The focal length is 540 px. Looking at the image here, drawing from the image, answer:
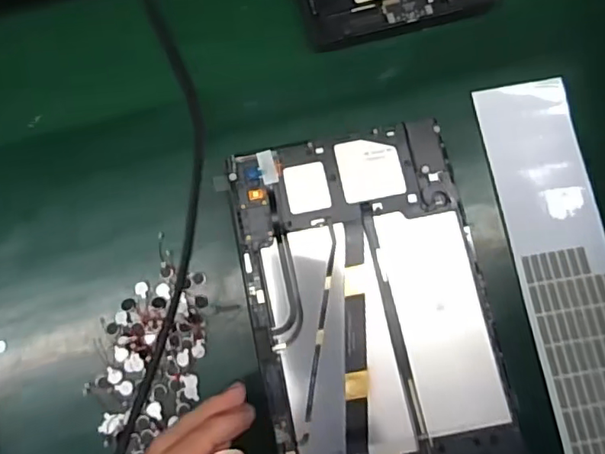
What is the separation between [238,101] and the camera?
1.371 ft

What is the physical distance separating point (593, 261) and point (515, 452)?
0.507 ft

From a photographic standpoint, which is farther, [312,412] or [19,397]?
[19,397]

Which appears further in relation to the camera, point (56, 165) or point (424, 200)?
point (56, 165)

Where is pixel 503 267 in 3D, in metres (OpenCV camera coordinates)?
(0.148, 0.027, 0.419)

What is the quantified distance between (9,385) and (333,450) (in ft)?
0.783

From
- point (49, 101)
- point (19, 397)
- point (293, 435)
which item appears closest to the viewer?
point (293, 435)

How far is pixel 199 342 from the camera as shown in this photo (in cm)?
40.2

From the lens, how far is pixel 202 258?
0.407m

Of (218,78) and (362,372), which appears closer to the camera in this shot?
(362,372)

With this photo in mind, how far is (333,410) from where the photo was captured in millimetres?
353

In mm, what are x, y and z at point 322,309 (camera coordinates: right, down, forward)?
(11, 51, 358)

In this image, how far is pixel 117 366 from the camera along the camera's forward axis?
0.399 m

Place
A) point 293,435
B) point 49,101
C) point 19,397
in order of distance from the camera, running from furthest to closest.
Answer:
point 49,101 > point 19,397 > point 293,435

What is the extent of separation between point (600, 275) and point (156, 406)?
13.15 inches

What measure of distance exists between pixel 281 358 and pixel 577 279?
22.9cm

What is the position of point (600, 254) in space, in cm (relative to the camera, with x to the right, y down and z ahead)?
(21.7, 1.7, 41.8)

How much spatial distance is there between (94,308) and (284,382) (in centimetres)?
15.6

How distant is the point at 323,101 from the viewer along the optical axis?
415 millimetres

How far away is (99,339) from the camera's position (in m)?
0.401

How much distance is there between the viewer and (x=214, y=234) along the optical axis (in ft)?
1.335

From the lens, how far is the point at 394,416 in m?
0.352

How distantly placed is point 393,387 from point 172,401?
0.512 feet
